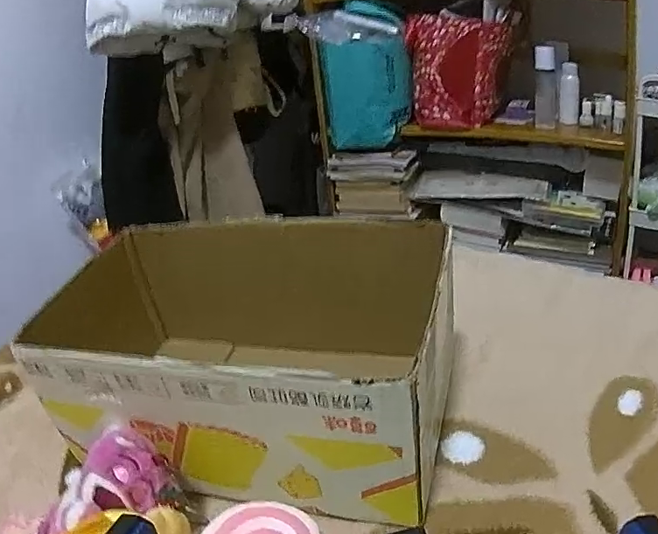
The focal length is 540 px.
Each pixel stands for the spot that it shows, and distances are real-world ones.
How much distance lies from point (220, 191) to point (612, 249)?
0.919 meters

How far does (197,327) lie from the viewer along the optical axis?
1.415ft

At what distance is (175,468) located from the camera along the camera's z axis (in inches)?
11.68

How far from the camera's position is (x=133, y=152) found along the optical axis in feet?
3.843

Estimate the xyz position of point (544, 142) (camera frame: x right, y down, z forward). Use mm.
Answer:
(454, -283, 1085)

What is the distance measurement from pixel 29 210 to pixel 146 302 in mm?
1034

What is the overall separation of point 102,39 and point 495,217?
2.961ft

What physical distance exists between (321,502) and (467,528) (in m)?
0.081

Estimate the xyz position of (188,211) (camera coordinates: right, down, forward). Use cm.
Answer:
(-34.9, -14.6, 131.4)

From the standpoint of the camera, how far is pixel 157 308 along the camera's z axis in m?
0.432

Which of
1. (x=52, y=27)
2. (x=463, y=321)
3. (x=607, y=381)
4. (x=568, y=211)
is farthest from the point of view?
(x=52, y=27)

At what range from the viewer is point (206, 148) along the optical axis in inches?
49.54

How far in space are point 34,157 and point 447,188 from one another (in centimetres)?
101.8

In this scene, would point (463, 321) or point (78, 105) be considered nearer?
point (463, 321)

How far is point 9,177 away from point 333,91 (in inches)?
31.89

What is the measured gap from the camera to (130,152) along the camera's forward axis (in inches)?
46.10

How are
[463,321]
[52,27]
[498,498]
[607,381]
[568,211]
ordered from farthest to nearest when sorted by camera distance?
1. [52,27]
2. [568,211]
3. [463,321]
4. [607,381]
5. [498,498]

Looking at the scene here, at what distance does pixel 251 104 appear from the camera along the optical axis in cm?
126.5

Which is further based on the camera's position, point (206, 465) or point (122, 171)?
point (122, 171)

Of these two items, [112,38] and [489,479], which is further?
[112,38]

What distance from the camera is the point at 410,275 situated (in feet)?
1.133

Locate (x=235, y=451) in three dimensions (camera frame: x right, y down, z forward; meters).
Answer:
(-0.050, 0.094, 0.267)

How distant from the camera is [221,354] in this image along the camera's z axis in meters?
0.424
